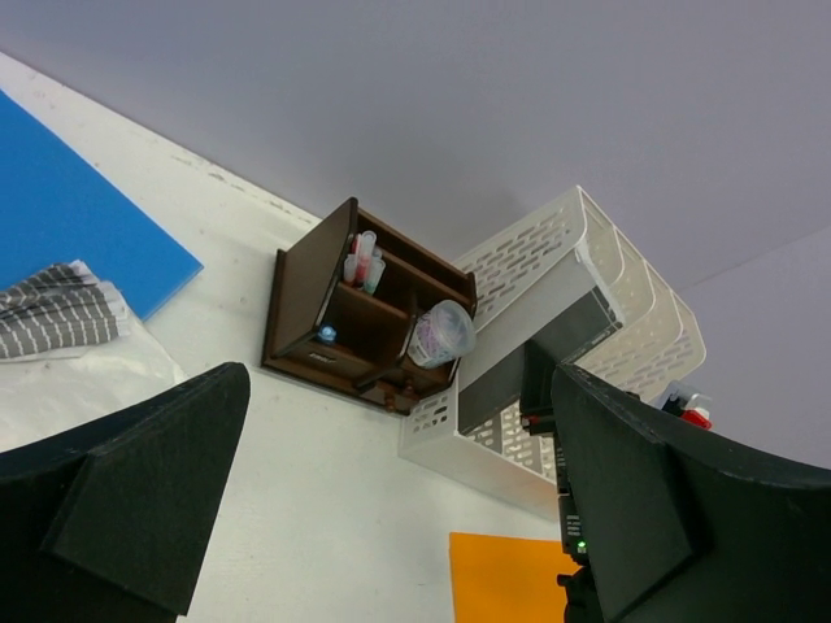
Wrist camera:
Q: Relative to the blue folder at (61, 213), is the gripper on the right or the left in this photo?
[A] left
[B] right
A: B
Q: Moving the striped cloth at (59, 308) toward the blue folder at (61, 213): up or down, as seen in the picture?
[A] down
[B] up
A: B
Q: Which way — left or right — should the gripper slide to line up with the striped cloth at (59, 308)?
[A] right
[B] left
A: B
